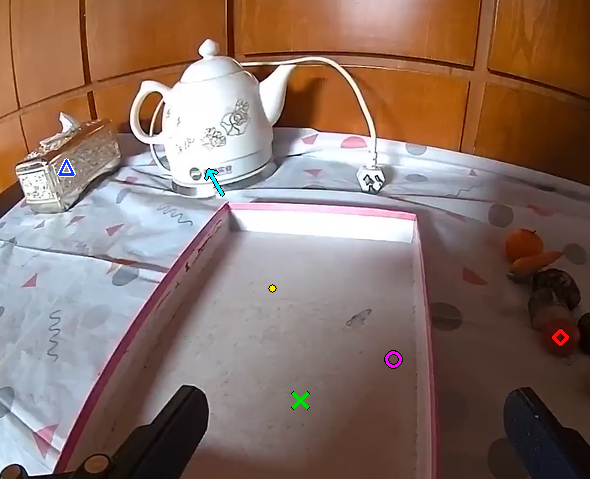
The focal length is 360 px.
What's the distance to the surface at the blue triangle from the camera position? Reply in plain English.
The surface at the blue triangle sits about 18.2 inches away.

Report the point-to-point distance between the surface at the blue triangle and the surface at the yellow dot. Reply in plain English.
It comes to 16.5 inches.

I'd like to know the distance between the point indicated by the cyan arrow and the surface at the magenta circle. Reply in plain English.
They're about 12.7 inches apart.

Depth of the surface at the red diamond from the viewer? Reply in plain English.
It's 7.6 inches away.

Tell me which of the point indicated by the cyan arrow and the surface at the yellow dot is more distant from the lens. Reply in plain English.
The point indicated by the cyan arrow, it's more distant.

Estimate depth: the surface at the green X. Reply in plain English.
The depth is 7.4 inches.

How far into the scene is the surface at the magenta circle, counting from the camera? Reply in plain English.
8.2 inches from the camera.

